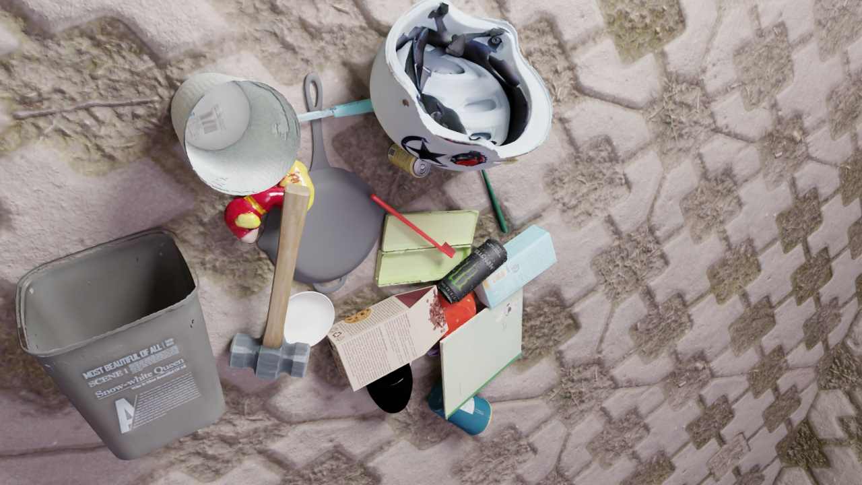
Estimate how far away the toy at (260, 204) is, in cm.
87.1
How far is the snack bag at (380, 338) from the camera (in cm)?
107.2
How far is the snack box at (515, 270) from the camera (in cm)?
119.0
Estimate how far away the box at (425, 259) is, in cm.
108.2
